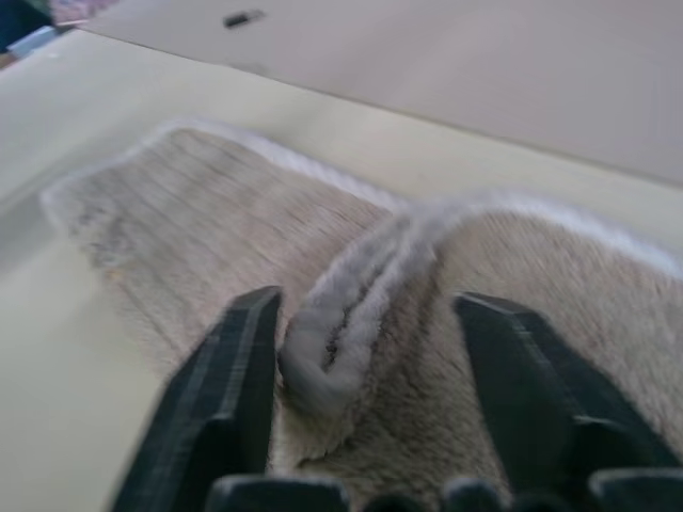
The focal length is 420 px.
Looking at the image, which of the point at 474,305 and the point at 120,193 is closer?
the point at 474,305

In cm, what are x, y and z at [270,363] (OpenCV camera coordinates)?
(-1.2, 2.0, 8.0)

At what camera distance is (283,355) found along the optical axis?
0.297 ft

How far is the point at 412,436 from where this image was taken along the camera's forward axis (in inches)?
3.73

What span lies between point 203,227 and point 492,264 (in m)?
0.117

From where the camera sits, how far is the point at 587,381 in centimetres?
6.5

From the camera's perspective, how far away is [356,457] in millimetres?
92

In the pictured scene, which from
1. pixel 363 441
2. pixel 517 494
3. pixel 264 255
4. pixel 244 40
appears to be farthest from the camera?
pixel 244 40

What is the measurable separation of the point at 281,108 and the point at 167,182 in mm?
77

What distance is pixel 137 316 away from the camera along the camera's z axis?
0.159m

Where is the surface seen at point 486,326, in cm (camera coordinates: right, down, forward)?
(3.1, 1.5, 8.6)

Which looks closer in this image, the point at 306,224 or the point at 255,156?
the point at 306,224

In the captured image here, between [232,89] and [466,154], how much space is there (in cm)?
17.5

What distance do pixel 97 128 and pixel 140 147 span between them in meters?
0.079

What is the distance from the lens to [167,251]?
176 millimetres

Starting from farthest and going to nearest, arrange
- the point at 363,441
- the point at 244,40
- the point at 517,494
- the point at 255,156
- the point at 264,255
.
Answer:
the point at 244,40 > the point at 255,156 > the point at 264,255 > the point at 363,441 > the point at 517,494

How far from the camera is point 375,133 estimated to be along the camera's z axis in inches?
7.96

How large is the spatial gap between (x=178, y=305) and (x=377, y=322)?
0.267ft

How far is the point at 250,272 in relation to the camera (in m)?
0.152

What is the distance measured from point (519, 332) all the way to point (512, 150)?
0.118m

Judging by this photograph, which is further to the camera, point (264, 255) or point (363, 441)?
point (264, 255)

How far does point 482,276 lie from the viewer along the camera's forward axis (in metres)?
0.124

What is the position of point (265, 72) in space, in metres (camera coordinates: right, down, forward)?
(-0.048, -0.125, 0.285)
